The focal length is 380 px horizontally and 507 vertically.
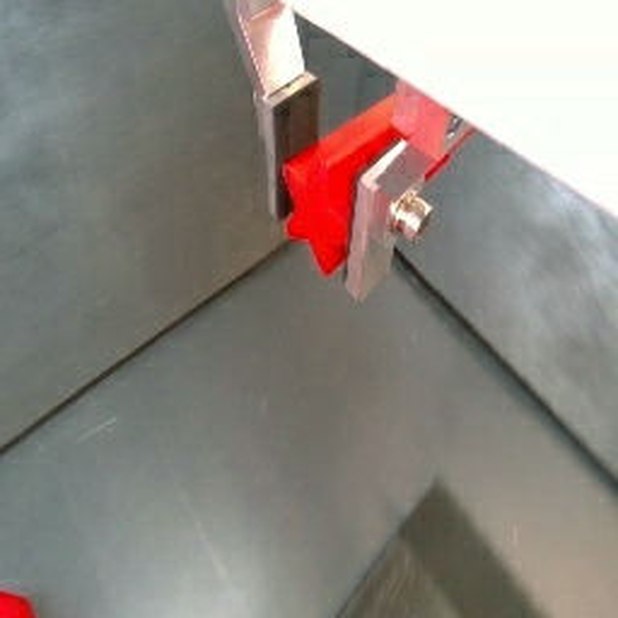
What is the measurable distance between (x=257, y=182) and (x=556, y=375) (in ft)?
0.91

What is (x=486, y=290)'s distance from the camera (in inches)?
12.85

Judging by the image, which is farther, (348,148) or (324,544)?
(324,544)

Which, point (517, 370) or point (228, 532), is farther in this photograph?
point (517, 370)

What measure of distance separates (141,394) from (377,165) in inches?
9.87

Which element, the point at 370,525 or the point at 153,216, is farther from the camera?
the point at 153,216

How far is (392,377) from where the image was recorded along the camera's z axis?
31.6cm

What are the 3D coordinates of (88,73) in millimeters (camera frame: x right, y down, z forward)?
(-155, -130, 272)

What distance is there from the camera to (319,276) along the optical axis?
0.36 metres

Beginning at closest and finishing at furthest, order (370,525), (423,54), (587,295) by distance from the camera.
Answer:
1. (423,54)
2. (370,525)
3. (587,295)

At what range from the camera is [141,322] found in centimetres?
30.5

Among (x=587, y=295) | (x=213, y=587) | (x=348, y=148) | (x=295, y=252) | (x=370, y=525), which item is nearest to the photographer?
(x=348, y=148)

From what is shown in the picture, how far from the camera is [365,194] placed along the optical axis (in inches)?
4.25

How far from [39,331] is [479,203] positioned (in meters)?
0.36

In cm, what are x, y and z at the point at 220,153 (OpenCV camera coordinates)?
(-7.0, -10.3, 32.6)

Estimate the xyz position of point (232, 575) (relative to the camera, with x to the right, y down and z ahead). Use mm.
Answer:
(-45, 129, 244)

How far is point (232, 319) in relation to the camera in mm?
332

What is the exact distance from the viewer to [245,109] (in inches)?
13.10

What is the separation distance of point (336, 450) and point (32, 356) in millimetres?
227

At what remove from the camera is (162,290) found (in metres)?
0.31

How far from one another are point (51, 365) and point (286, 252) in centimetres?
20.7

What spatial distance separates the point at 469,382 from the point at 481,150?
0.506 feet

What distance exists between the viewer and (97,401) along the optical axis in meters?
0.29
